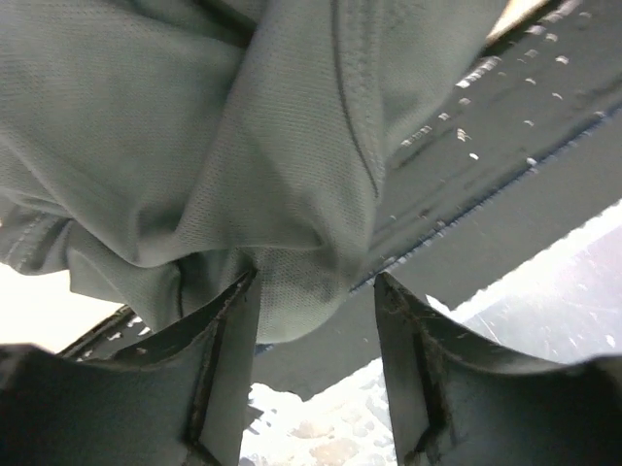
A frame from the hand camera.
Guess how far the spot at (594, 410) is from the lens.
4cm
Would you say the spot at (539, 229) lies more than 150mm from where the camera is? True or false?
True
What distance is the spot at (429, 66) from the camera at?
15cm
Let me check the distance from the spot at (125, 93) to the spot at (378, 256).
14cm
